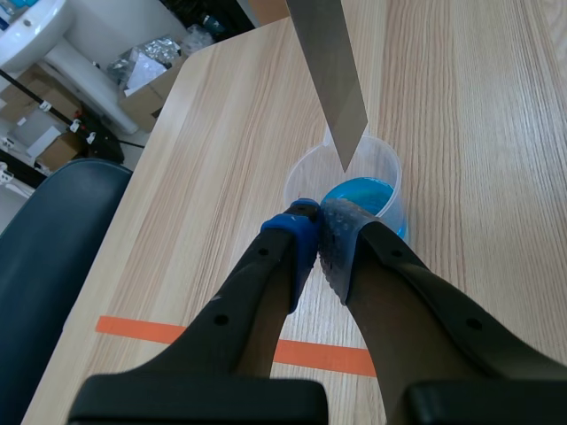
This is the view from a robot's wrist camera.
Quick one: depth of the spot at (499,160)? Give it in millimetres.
306 mm

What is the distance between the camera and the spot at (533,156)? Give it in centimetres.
29.5 cm

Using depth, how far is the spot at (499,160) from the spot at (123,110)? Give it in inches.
85.7 in

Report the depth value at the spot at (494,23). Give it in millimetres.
386 mm

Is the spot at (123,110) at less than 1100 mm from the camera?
no

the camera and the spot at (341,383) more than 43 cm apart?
no

